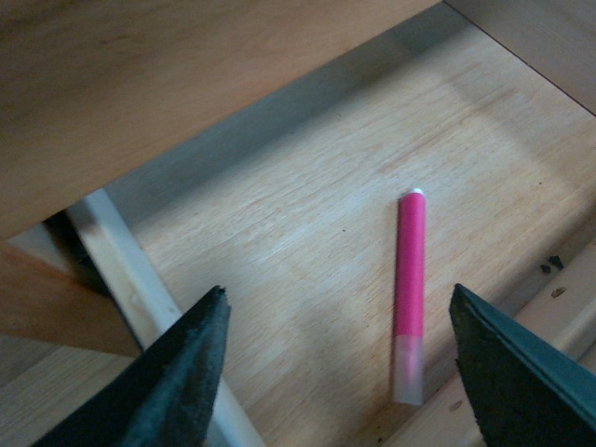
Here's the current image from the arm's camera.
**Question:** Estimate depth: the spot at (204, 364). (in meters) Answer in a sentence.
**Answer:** In this image, the depth of the spot at (204, 364) is roughly 0.08 m.

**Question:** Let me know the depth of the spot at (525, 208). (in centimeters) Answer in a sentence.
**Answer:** The camera sees the spot at (525, 208) at a depth of 26 cm.

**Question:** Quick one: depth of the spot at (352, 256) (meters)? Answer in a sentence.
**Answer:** Measured from the camera, the spot at (352, 256) is 0.24 m away.

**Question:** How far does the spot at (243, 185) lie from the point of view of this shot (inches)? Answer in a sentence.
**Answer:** The spot at (243, 185) is at a depth of 10 in.

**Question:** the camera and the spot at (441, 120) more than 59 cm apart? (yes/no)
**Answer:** No.

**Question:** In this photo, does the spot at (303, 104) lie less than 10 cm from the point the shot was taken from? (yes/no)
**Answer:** No.

